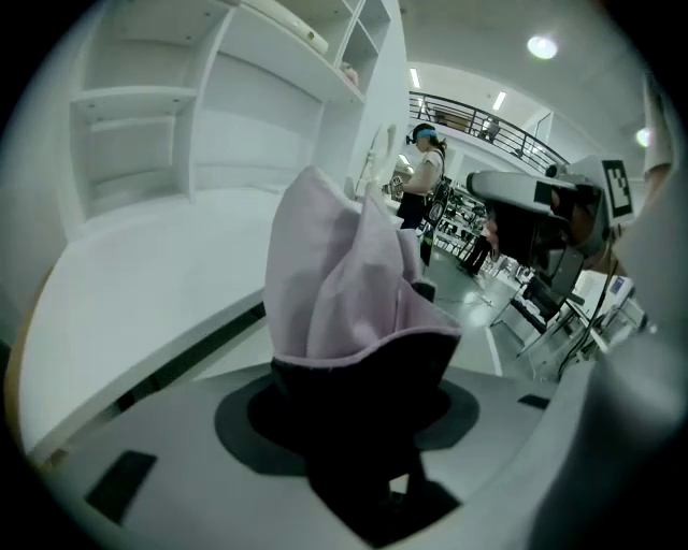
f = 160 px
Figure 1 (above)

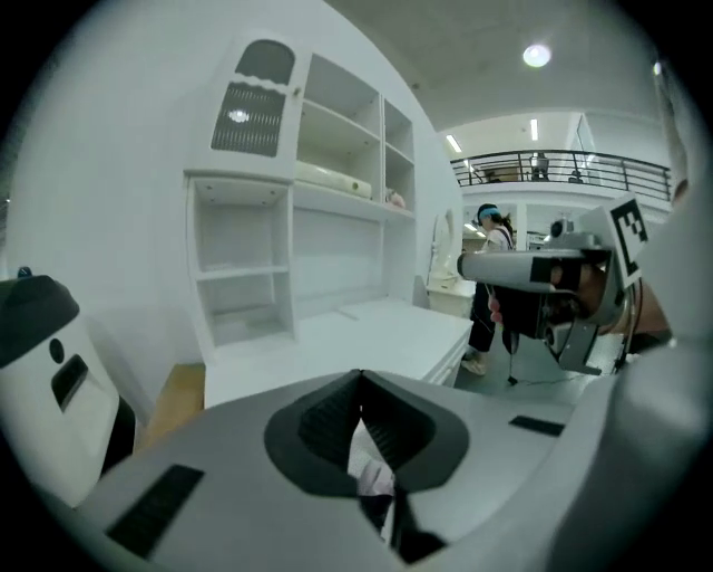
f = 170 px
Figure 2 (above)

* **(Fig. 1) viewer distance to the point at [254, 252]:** 17.6 cm.
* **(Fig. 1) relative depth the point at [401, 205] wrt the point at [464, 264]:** -153.5 cm.
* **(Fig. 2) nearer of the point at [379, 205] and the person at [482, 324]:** The point at [379, 205].
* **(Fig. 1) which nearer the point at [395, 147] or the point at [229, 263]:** The point at [229, 263].
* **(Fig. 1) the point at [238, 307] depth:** 11.4 cm.
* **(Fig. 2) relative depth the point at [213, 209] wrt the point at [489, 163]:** -228.0 cm.
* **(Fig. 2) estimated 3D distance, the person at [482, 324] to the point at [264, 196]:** 164.3 cm.
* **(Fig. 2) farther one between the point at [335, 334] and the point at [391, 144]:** The point at [391, 144].
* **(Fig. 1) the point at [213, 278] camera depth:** 12.4 cm.
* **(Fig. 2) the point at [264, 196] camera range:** 46.4 cm.
